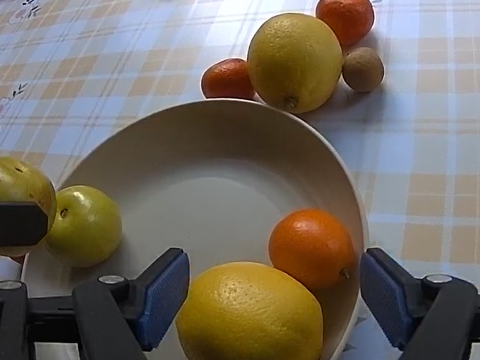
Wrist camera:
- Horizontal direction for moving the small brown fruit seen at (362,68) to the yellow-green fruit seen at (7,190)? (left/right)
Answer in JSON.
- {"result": "left"}
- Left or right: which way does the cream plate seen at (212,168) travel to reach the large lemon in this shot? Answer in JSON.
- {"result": "right"}
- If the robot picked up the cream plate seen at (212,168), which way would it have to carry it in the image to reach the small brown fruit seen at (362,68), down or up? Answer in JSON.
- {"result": "up"}
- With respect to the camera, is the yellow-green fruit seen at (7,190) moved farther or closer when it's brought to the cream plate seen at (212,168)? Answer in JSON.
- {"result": "farther"}
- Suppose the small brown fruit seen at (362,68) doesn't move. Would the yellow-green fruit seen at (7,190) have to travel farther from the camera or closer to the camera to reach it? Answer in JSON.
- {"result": "farther"}
